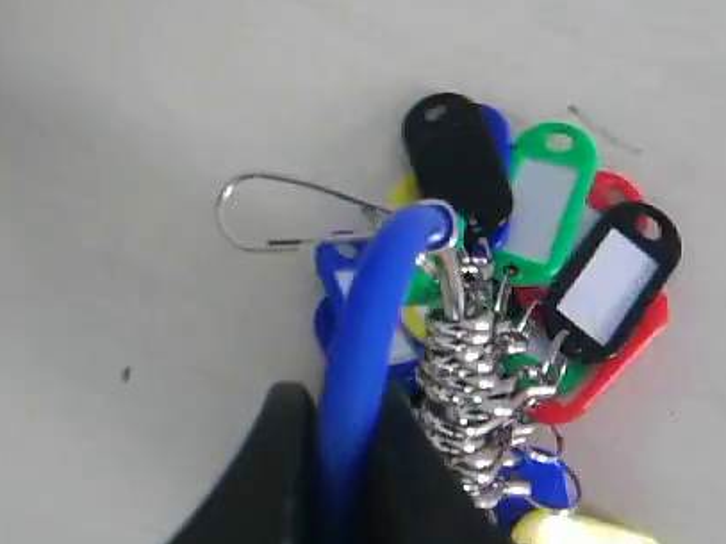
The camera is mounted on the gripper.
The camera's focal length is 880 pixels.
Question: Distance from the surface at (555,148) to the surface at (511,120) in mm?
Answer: 20

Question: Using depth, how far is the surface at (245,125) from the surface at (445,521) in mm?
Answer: 184

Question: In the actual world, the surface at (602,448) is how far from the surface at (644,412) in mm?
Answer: 15

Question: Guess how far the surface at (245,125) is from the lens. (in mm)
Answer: 251

